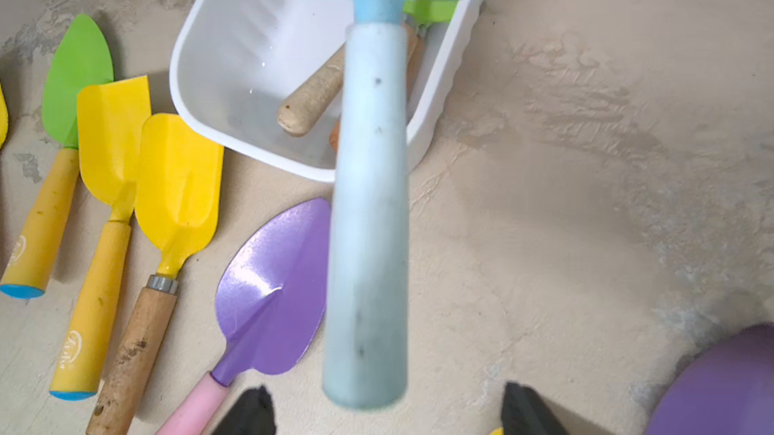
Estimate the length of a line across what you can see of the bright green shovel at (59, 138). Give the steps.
Actual size: about 20.2 cm
Edge pixels: (10, 296), (96, 25)
Size in pixels = sqrt((96 - 10)^2 + (296 - 25)^2) = 284 px
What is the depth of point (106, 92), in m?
0.345
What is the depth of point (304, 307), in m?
0.275
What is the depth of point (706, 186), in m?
0.243
